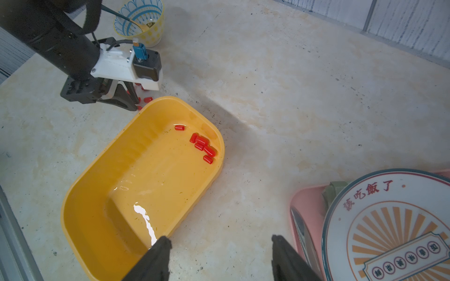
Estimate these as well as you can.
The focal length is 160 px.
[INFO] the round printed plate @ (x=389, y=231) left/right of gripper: right
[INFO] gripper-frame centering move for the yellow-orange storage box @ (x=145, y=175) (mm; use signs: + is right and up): [-144, -85]
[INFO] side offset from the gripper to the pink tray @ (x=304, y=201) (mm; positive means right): 122
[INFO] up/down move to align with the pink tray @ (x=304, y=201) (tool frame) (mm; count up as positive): -85
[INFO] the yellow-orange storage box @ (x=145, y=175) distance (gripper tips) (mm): 245
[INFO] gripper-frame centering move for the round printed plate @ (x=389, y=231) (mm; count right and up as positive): [215, -90]
